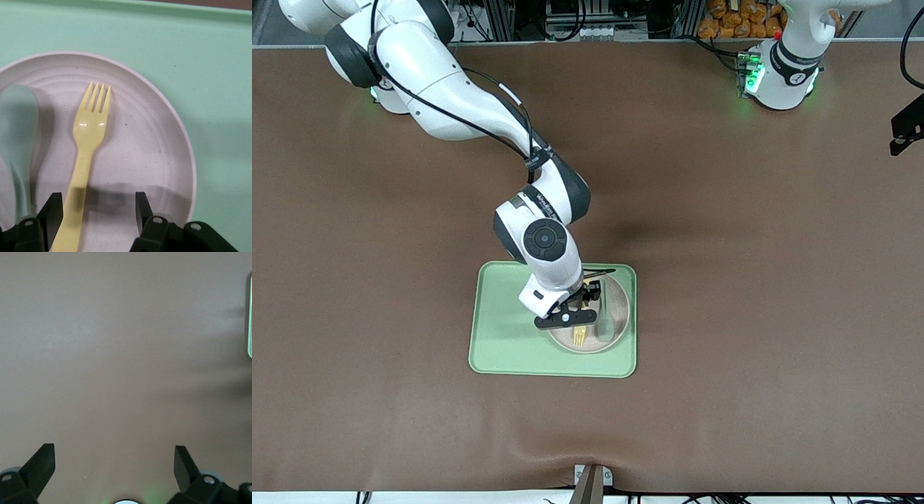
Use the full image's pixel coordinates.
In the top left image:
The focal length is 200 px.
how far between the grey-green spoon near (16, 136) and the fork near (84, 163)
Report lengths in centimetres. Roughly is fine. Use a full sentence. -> The actual distance between the grey-green spoon near (16, 136) and the fork near (84, 163) is close to 6 cm.
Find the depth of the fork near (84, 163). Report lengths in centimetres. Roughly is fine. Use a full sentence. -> In this image, the depth of the fork near (84, 163) is roughly 16 cm.
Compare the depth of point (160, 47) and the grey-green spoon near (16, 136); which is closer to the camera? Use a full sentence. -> When point (160, 47) and the grey-green spoon near (16, 136) are compared by distance to the camera, the closer is the grey-green spoon near (16, 136).
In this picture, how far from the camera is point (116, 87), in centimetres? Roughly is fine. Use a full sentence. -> The camera is separated from point (116, 87) by 16 cm.
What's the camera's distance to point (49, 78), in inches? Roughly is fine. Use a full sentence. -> The range from the camera to point (49, 78) is 6 in.
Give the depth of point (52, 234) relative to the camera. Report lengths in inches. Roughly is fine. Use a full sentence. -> From the lens, point (52, 234) is about 5 in away.
